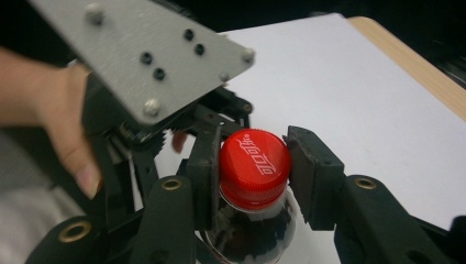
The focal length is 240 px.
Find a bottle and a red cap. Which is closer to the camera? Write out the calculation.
Bottle: at (250, 238), depth ≈ 12.5 cm
Red cap: at (254, 154), depth ≈ 9.0 cm
Depths: 9.0 < 12.5
Closer: red cap
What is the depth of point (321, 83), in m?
0.416
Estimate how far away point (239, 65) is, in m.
0.108
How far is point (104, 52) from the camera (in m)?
0.084
